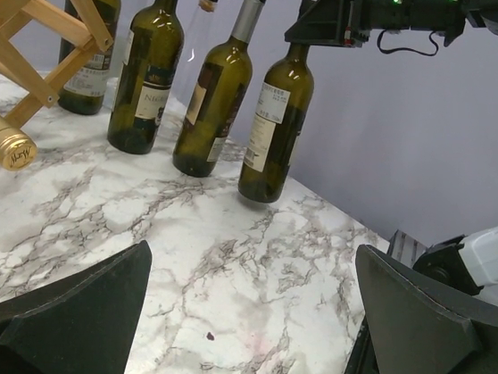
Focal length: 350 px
Question: If the goal is clearance from the labelled bottle seen at (287,88), is the correct sideways move for the gripper right or left?
Answer: Left

Question: Horizontally in the frame, is the hand to the right or left of the olive-green wine bottle seen at (226,74)?
Answer: Right

Question: Would the fingertips stop short of the labelled bottle seen at (287,88) with the gripper advancing 50 centimeters? Write 1 for yes and 0 for no.
Answer: 0

